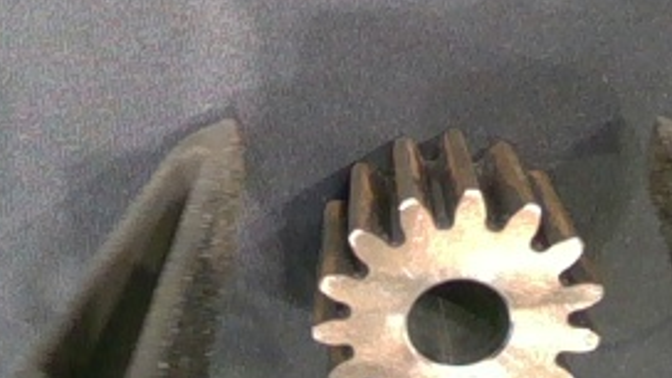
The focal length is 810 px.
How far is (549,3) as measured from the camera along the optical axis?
0.404ft

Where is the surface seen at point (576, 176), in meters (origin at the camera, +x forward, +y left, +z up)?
(0.134, -0.041, 0.002)

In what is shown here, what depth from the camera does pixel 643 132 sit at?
0.13m

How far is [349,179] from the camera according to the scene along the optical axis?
134 mm

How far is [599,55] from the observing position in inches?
4.97

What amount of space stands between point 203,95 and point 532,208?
5.6cm

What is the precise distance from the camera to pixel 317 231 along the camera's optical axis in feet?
0.46

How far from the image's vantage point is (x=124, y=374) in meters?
0.09

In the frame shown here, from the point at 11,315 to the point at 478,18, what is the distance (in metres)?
0.10

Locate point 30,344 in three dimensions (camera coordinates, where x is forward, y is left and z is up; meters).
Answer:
(0.151, 0.056, -0.029)

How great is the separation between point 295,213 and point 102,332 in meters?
0.05

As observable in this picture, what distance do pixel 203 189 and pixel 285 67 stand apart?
31 mm

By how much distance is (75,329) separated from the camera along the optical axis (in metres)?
0.09

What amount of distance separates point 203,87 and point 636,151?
0.237 feet

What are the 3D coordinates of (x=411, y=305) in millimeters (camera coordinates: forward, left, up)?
(113, -11, -16)

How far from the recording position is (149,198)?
10.5 cm

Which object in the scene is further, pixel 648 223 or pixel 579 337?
pixel 648 223

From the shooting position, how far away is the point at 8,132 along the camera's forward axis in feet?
0.44

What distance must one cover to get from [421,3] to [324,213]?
0.119 ft
